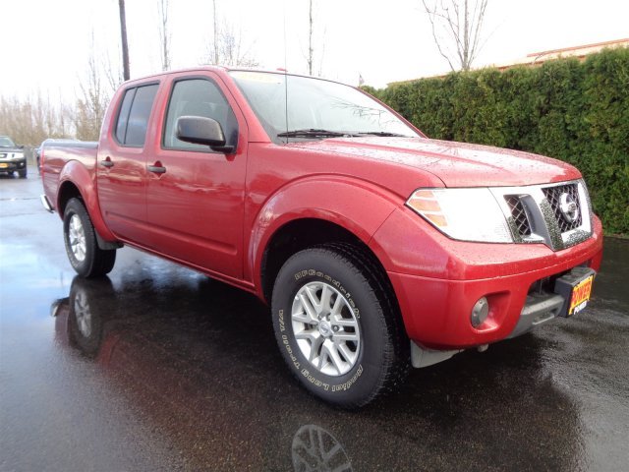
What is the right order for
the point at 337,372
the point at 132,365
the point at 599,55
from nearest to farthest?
1. the point at 337,372
2. the point at 132,365
3. the point at 599,55

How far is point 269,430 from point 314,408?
0.29 meters

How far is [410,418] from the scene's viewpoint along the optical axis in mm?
2367

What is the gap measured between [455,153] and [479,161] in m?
0.21

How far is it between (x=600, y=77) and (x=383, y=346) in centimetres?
608

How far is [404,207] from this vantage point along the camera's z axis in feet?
6.78

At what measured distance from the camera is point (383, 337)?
214 cm

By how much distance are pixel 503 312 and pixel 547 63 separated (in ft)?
20.1

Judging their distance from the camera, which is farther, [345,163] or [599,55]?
[599,55]

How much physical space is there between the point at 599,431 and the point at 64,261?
5.41 meters

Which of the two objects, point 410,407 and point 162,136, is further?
point 162,136

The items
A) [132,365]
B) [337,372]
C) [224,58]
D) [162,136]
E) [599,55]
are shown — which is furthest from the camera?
[224,58]

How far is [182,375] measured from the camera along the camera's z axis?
2789 mm

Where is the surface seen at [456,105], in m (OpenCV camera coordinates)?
(2.39, -2.20, 7.96)

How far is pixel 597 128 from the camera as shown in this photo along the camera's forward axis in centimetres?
647

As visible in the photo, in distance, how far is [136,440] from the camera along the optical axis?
2.17 meters

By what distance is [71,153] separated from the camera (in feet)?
15.2

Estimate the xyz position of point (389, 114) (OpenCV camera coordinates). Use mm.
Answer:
(613, -990, 3850)

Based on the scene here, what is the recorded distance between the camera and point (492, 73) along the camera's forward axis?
7441 mm

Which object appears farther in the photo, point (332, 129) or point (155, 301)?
point (155, 301)

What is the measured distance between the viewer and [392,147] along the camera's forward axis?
8.69 feet

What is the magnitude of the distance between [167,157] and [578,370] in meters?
3.03

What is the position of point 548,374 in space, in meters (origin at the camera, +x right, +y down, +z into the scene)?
(1.41, 0.83, 2.85)
